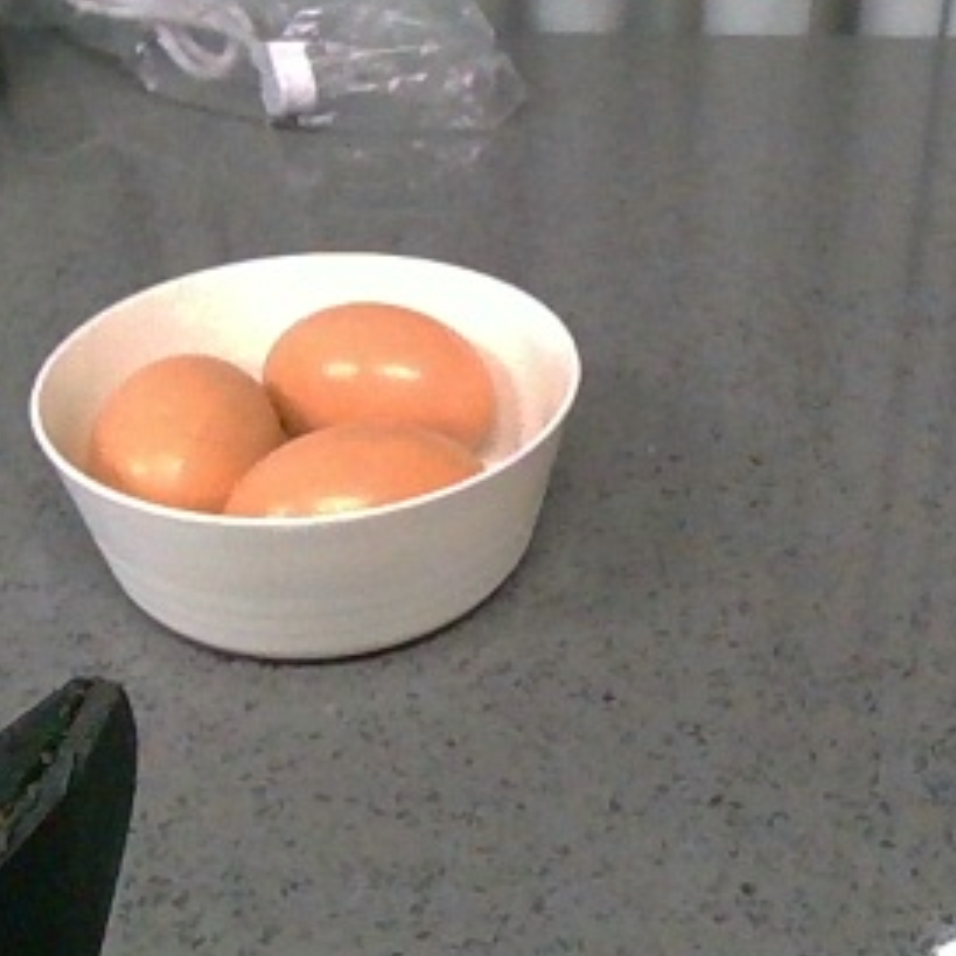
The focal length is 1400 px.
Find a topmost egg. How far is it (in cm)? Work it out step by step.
Position in the image: (379, 372)
Edges: (268, 360), (494, 383)
Apparent size = √((494 − 268)² + (383 − 360)²) = 227 px
Physical size ≈ 5.5 cm
Distance from the camera = focal length × physical size ÷ apparent size = 1400 × 5.5 ÷ 227 = 33.9 cm
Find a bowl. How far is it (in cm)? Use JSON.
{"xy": [299, 572], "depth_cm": 27.0}
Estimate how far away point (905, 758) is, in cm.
27.2
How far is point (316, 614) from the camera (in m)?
0.280
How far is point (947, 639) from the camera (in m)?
0.304
